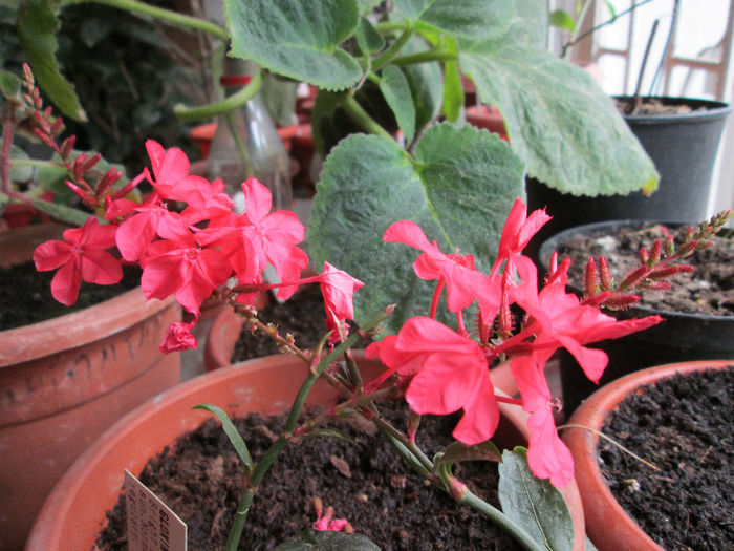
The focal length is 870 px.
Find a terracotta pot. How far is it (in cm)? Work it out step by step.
Position in the image: (586, 458)
Endpoints: (595, 544), (637, 372)
Size in the image = √((637 − 595)² + (544 − 372)²) = 177 px
Actual size ≈ 6.9 cm
Depth = focal length × actual size / size in the image = 870 × 6.9 / 177 = 33.9 cm
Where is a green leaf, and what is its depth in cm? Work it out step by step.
Position in the image: (421, 194)
Endpoints: (316, 259), (513, 154)
Size in the image = √((513 − 316)² + (259 − 154)²) = 223 px
Actual size ≈ 10.2 cm
Depth = focal length × actual size / size in the image = 870 × 10.2 / 223 = 39.8 cm
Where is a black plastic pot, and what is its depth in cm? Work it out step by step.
Position in the image: (671, 161)
Endpoints: (531, 247), (730, 110)
Size in the image = √((730 − 531)² + (247 − 110)²) = 242 px
Actual size ≈ 16.1 cm
Depth = focal length × actual size / size in the image = 870 × 16.1 / 242 = 57.9 cm
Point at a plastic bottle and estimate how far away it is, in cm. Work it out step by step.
Position in the image: (249, 147)
Endpoints: (230, 64), (273, 209)
Size in the image = √((273 − 230)² + (209 − 64)²) = 151 px
Actual size ≈ 10.9 cm
Depth = focal length × actual size / size in the image = 870 × 10.9 / 151 = 62.8 cm
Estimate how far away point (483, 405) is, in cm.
24.9
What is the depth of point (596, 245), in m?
0.521
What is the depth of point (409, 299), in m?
0.374
